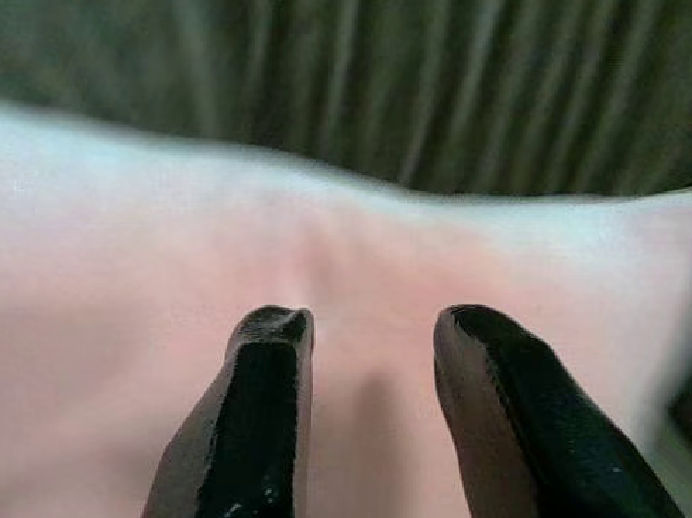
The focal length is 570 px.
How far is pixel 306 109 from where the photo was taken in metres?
0.386

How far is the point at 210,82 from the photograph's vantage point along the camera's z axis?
14.10 inches

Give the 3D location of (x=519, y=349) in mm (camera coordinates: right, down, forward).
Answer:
(22, 12, 75)

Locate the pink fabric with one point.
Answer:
(90,296)

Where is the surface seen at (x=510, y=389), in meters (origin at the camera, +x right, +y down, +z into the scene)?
(0.020, 0.016, 0.069)

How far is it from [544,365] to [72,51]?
12.10 inches

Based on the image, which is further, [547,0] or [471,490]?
[547,0]

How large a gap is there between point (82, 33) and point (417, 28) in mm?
202

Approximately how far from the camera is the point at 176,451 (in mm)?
64

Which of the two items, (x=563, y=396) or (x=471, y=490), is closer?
(x=563, y=396)

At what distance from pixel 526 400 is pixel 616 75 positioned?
0.388 m

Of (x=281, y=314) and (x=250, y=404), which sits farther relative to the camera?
(x=281, y=314)

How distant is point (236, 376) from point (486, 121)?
372 mm

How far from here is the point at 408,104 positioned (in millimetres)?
397

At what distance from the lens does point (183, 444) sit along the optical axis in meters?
0.064

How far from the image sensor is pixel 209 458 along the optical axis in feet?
0.194

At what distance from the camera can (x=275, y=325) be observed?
84 millimetres

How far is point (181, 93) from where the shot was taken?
1.150ft
